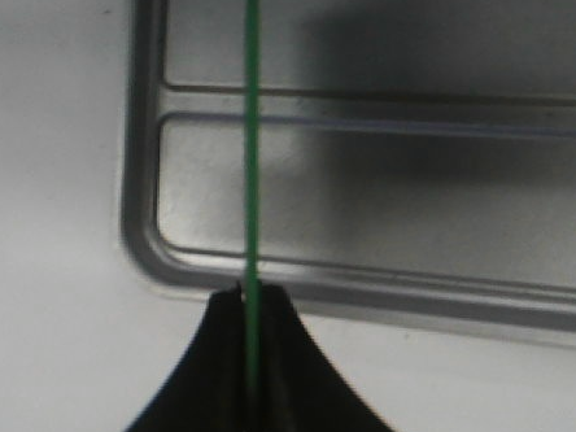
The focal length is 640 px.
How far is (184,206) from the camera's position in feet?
0.587

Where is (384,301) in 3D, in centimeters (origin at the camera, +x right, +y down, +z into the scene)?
(2.5, 2.2, 17.3)

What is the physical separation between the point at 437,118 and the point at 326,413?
0.342ft

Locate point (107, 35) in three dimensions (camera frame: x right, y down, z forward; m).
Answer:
(-0.052, -0.052, 0.178)

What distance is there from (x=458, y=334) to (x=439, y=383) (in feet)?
0.047

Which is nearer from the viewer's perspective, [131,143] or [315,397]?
[315,397]

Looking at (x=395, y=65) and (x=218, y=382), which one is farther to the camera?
(x=395, y=65)

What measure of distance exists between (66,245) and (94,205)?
0.015 metres

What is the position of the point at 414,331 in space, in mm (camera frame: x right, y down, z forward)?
(33, 30, 175)

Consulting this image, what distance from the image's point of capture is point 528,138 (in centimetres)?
16.2

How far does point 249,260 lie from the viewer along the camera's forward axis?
156 millimetres

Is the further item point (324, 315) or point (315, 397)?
point (324, 315)

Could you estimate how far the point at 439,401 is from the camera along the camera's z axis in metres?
0.177

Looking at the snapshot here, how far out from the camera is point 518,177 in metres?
0.164

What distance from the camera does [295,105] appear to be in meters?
0.170

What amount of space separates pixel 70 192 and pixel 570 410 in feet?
0.480

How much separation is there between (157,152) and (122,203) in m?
0.018

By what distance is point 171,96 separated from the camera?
175 mm

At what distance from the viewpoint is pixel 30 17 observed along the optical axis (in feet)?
0.594

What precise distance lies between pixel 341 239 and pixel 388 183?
0.063 feet

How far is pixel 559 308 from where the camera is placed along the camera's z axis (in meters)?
0.166
